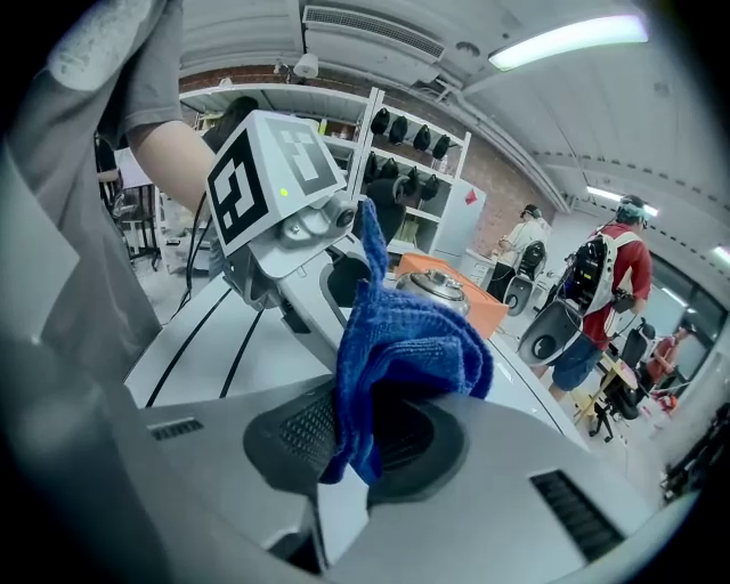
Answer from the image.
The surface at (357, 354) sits 75 millimetres from the camera.
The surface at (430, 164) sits 1885 millimetres from the camera.
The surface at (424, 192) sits 1474 millimetres from the camera.
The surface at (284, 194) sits 73 millimetres from the camera.
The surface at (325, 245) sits 128 millimetres from the camera.
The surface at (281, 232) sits 96 millimetres from the camera.
